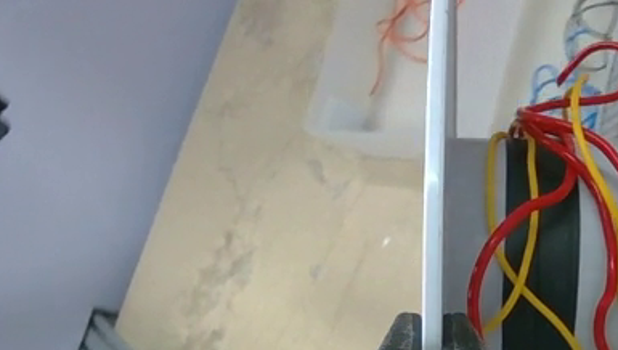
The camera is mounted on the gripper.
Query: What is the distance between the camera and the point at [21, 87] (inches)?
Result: roughly 32.7in
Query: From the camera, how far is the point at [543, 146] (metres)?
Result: roughly 0.182m
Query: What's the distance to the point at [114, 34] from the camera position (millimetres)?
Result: roughly 869mm
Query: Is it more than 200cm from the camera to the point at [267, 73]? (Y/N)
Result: N
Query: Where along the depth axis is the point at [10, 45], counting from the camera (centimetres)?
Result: roughly 81.8cm
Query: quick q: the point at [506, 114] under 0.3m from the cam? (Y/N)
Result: N
